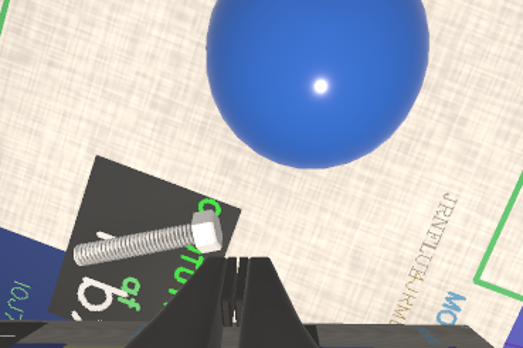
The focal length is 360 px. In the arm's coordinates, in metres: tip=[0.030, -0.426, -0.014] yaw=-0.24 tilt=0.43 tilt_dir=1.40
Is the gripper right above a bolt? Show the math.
Bolt: pixel (155, 241)
Going straight down, the gripper lands at: (249, 249)
Error right in the image: about -0.031 m
Error up in the image: about 0.004 m
Image right, in the arm's axes = (cos(yaw), sin(yaw)) = (cos(-0.24), sin(-0.24)) = (0.971, -0.238)
Image up, in the arm's axes = (-sin(yaw), cos(yaw)) = (0.238, 0.971)
Move = error right * image right + error up * image up = -0.031 * (0.971, -0.238) + 0.004 * (0.238, 0.971) = (-0.029, 0.011) m
Goal = tip + move = (0.030, -0.426) + (-0.029, 0.011) = (0.001, -0.415) m
Length of the move = sqrt((-0.029)^2 + 0.011^2) = 0.031 m
Lined up (within 0.02 m)? 0.031 >= 0.02, so no
